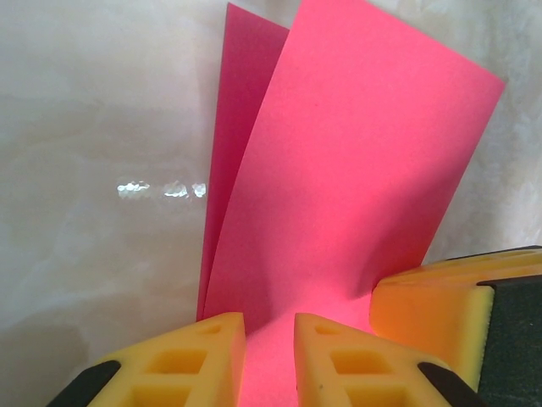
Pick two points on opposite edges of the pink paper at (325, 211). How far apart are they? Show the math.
Real size ≈ 13.2 cm
Edges: (242, 390), (411, 27)
Apparent size = √((411 - 242)² + (390 - 27)²) = 400 px
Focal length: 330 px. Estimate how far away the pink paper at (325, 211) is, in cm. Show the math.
Distance = focal length · real size / apparent size = 330 · 13.2 / 400 = 10.9 cm
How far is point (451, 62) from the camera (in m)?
0.132
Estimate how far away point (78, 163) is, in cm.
6.8
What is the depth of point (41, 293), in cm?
6.7
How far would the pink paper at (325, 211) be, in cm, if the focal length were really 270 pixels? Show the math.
Distance = focal length · real size / apparent size = 270 · 13.2 / 400 = 8.9 cm
